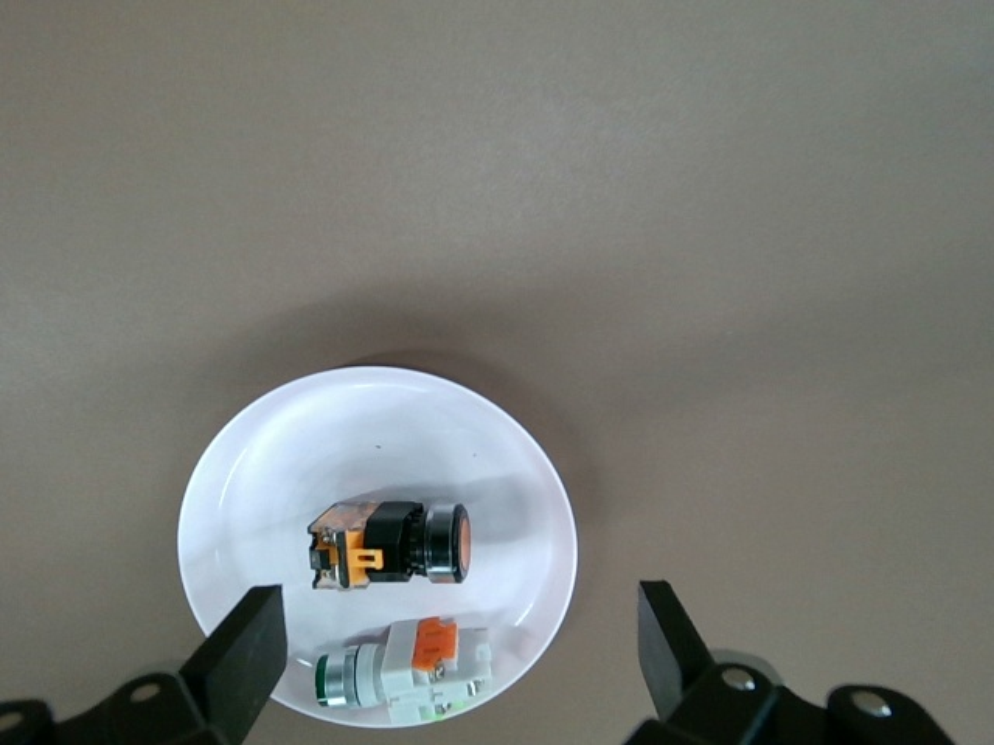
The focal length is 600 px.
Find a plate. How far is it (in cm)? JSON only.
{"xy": [350, 433], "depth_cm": 28.3}
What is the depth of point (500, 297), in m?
0.274
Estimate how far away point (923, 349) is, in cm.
28.6
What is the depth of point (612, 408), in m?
0.287
